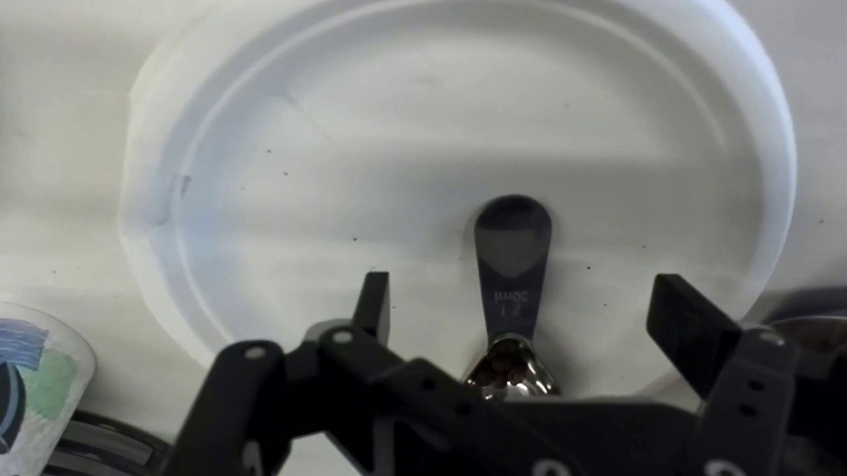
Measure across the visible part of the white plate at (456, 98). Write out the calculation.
Physical span ~ 22.5 cm
Edges: (126, 160), (793, 209)
Span in the image = sqrt((793 - 126)**2 + (209 - 160)**2) = 669 px
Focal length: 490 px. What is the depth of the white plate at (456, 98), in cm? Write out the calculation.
Distance = focal length * physical span / span in the image = 490 * 22.5 / 669 = 16.5 cm
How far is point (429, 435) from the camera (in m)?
0.081
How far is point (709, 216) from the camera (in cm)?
17.5
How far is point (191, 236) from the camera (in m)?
0.172
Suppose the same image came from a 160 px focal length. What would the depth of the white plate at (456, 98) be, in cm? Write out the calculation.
Distance = focal length * physical span / span in the image = 160 * 22.5 / 669 = 5.4 cm
